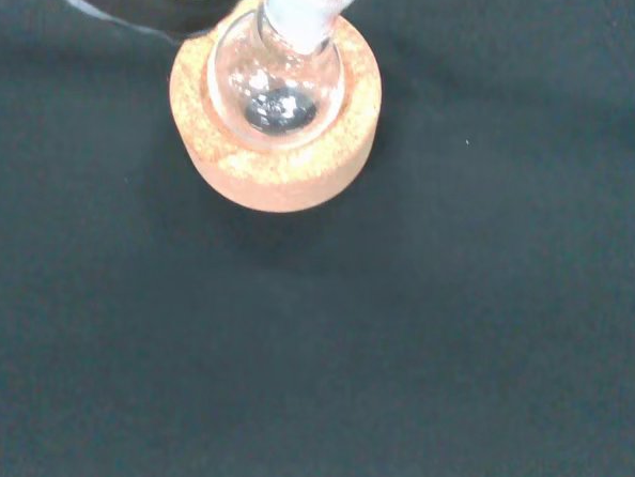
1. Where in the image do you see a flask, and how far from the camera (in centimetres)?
(279,80), 22.5 cm
